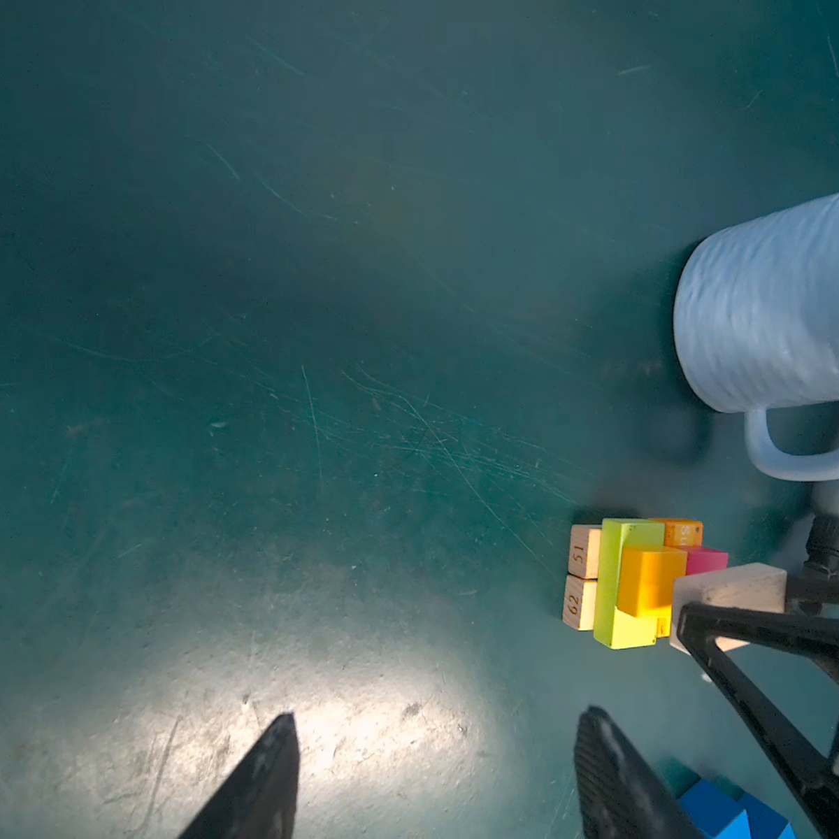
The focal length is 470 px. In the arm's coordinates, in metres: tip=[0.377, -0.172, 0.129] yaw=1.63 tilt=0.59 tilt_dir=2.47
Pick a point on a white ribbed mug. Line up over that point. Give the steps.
White ribbed mug: pixel (793, 305)
Going straight down, the gripper lands at: (320, 580)
Offset right in the image ≈ 0.202 m
Offset up in the image ≈ 0.113 m
Image right, in the arm's axes = (cos(yaw), sin(yaw)) = (cos(1.63), sin(1.63)) = (-0.059, 0.998)
Image up, in the arm's axes = (-sin(yaw), cos(yaw)) = (-0.998, -0.059)
Move = offset right * image right + offset up * image up = 0.202 * (-0.059, 0.998) + 0.113 * (-0.998, -0.059) = (-0.125, 0.195) m
Goal = tip + move = (0.377, -0.172) + (-0.125, 0.195) = (0.252, 0.023) m
Distance to move = sqrt((-0.125)^2 + 0.195^2) = 0.232 m
Lined up to begin with (within 0.02 m)? 0.232 >= 0.02, so no
